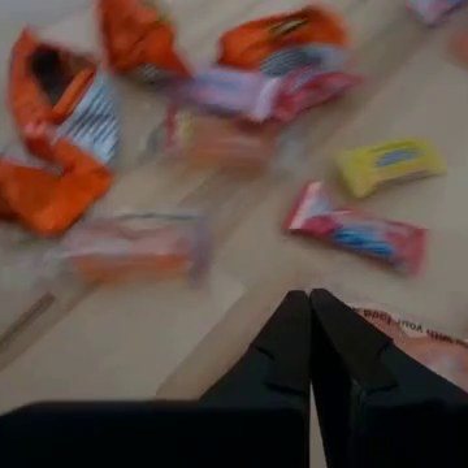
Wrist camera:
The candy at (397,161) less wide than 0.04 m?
yes
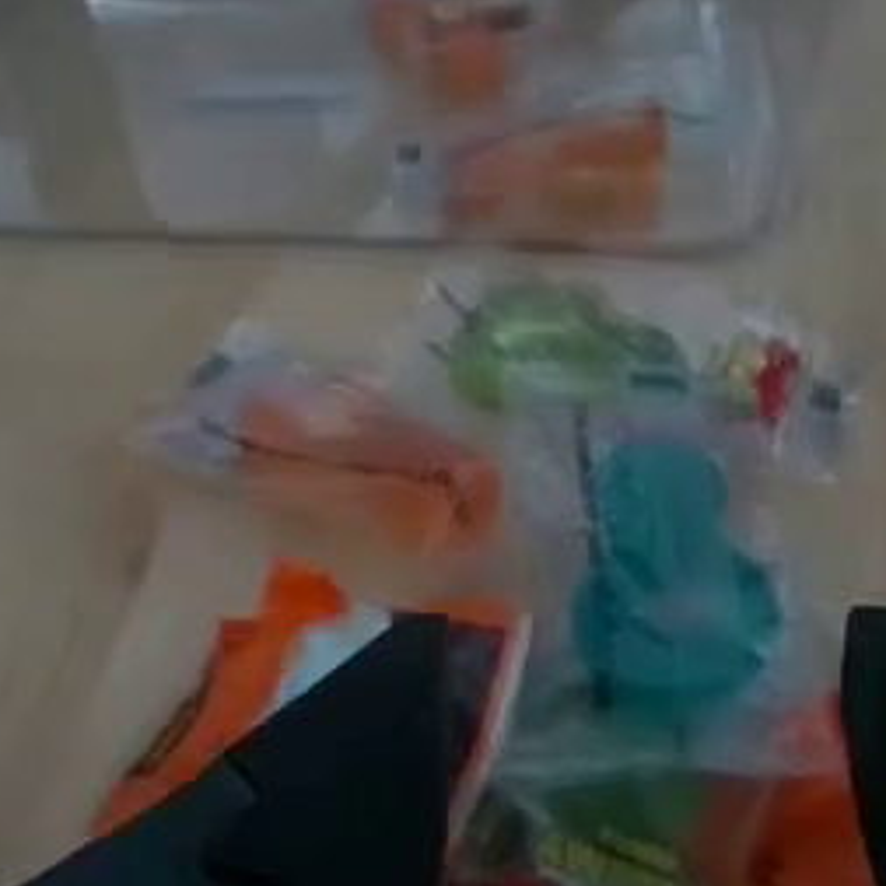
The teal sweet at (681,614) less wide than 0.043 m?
yes
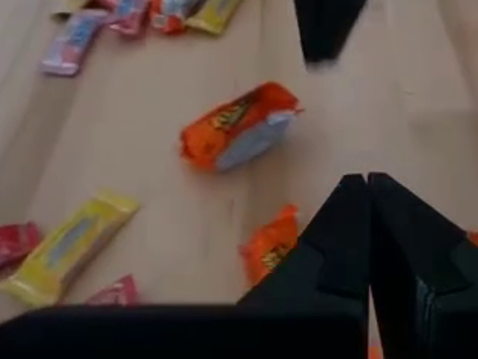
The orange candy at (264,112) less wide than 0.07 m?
yes
